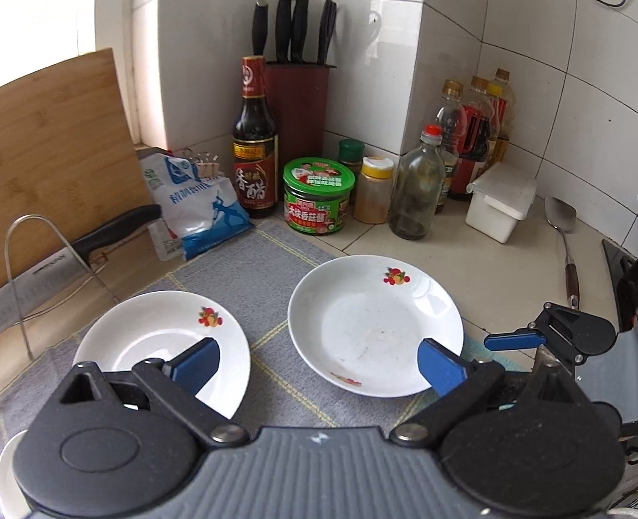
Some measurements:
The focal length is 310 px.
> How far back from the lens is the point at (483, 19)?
52.5 centimetres
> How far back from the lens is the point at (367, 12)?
36.3 centimetres
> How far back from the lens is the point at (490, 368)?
8.3 centimetres
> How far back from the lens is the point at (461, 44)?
46.9 centimetres
